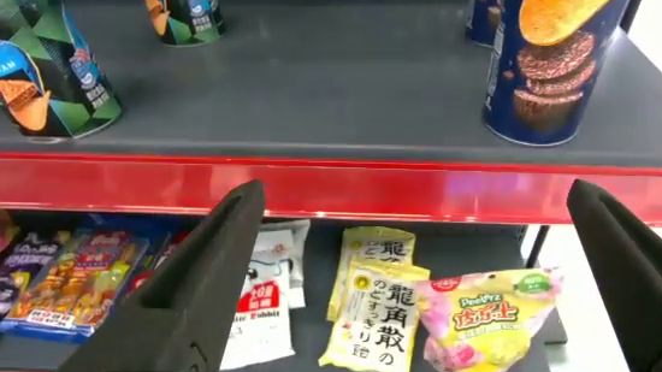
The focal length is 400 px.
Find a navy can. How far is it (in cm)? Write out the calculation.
Pixel: (557, 27)
Edges: (494, 44), (597, 73)
Span in the image = sqrt((597 - 494)**2 + (73 - 44)**2) = 107 px
Actual span ~ 6.1 cm
Distance from the camera = focal length * actual span / span in the image = 400 * 6.1 / 107 = 22.8 cm
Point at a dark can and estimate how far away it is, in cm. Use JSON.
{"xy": [185, 16], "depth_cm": 36.8}
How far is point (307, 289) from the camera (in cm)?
67.0
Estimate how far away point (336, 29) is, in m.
0.410
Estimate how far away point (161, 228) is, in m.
0.735
